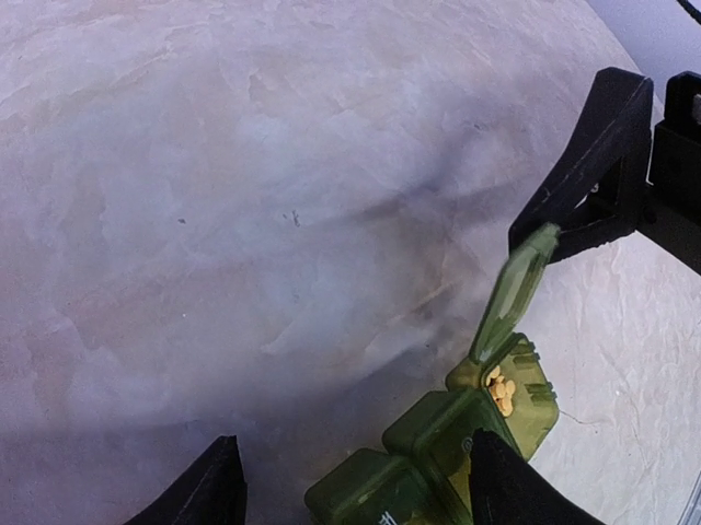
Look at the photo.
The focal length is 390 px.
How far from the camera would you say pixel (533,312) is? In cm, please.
15.5 centimetres.
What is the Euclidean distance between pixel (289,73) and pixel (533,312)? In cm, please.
14.4 centimetres.
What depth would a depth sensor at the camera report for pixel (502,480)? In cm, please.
7.1 centimetres.
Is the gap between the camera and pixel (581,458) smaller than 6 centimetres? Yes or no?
No.
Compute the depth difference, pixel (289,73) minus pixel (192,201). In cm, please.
3.0 centimetres.
